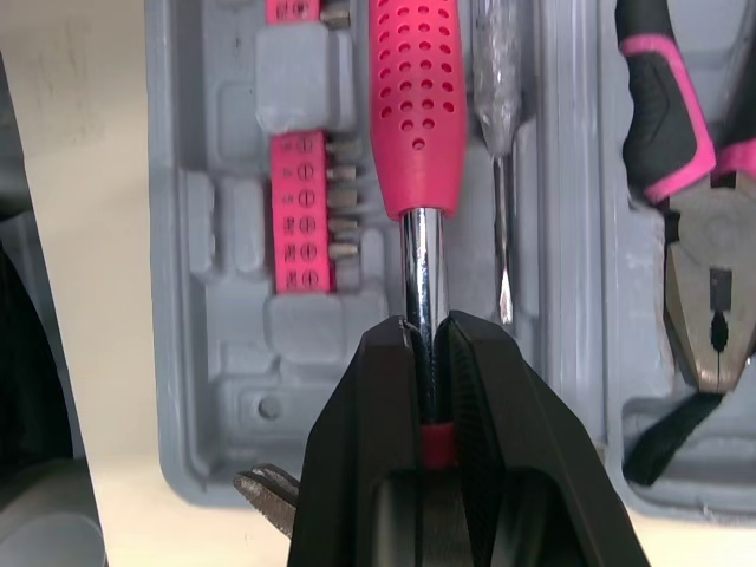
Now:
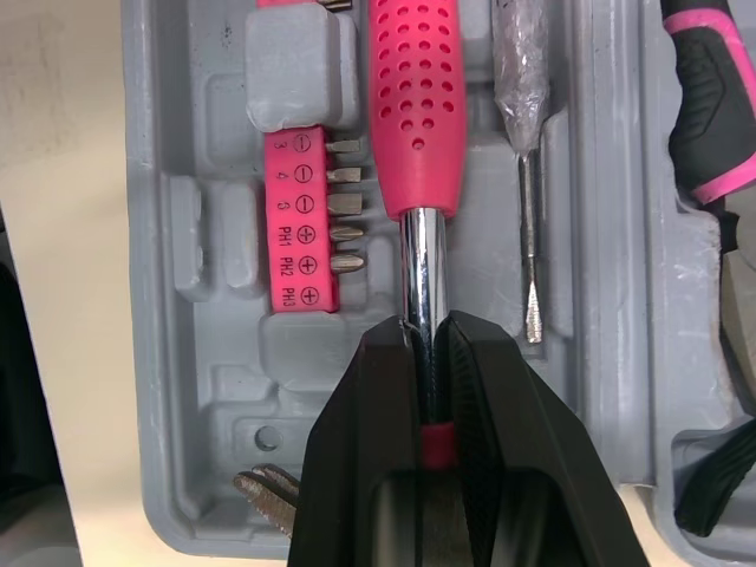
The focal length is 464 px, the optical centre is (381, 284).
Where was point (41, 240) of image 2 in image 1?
[64, 228]
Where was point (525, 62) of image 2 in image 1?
[499, 77]
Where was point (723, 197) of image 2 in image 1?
[668, 197]
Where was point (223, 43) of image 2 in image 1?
[233, 53]
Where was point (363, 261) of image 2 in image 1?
[357, 249]
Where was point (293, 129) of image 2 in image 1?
[297, 132]
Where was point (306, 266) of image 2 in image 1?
[307, 252]
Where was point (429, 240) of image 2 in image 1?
moved
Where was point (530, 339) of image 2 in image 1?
[503, 320]
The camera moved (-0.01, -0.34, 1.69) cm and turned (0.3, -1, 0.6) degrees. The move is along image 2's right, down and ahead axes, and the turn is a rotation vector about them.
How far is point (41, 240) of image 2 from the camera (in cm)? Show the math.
In image 1: (64, 228)
Lens distortion: small
With the camera's turn undone = (64, 228) rotated by (-0.3, 1, -0.6) degrees = (75, 234)
Shift in x = 75 - 41 = 34 px
Pixels from centre = 75 - 381 = -306 px
Depth = (focal length * move right - pixels from centre * move ahead) / shift = (464 * (-0.01) - (-306) * 1.69) / 34 = (-4.64 - (-517.14)) / 34 = 512.5 / 34 = 15.1 cm
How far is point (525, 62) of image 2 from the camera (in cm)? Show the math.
In image 1: (499, 77)
Lens distortion: small
With the camera's turn undone = (499, 77) rotated by (-0.3, 1, -0.6) degrees = (505, 78)
Shift in x = 505 - 525 = -20 px
Pixels from centre = 505 - 381 = 124 px
Depth = (focal length * move right - pixels from centre * move ahead) / shift = (464 * (-0.01) - 124 * 1.69) / (-20) = (-4.64 - 209.56) / (-20) = -214.2 / (-20) = 10.7 cm
